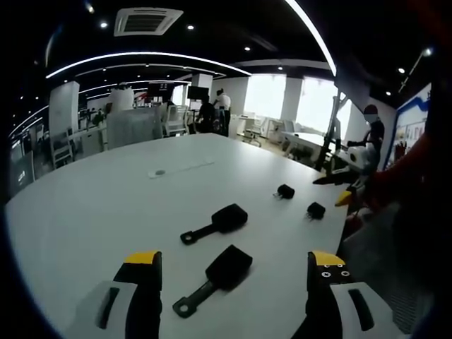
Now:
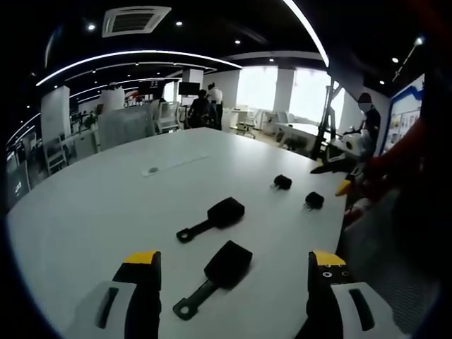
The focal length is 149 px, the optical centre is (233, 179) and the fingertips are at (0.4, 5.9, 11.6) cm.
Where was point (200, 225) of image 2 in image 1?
[203, 229]
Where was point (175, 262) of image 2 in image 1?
[177, 263]
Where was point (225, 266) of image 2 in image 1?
[226, 269]
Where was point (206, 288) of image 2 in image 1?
[206, 289]
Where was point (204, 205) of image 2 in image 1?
[208, 209]
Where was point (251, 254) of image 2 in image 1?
[251, 259]
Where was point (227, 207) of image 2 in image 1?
[231, 213]
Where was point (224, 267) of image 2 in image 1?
[224, 269]
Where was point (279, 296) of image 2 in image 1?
[277, 300]
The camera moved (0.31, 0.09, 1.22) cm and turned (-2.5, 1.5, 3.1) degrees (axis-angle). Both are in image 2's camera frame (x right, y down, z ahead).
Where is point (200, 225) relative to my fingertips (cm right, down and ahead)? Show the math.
Match in image 1: (203, 229)
Lens distortion: small
With the camera's turn undone = (203, 229) rotated by (2.5, -1.5, -3.1) degrees = (202, 224)
Parallax in x = 202 - 200 = 2 px, too small to triangulate
Estimated depth: about 29.8 cm
Right of the camera: about -6.9 cm
Down from the camera: about 9.6 cm
From the fingertips = (right, down, depth) - fingertips = (-6.9, 9.6, 29.8) - (0.4, 5.9, 11.6) = (-7.3, 3.7, 18.2) cm
Would closing now pinch that exact spot? no
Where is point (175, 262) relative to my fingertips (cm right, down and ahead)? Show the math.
Match in image 1: (177, 263)
Lens distortion: too large to triangulate
Estimated depth: about 22.2 cm
Right of the camera: about -10.3 cm
Down from the camera: about 14.7 cm
From the fingertips = (right, down, depth) - fingertips = (-10.3, 14.7, 22.2) - (0.4, 5.9, 11.6) = (-10.7, 8.8, 10.6) cm
Would closing now pinch that exact spot? no
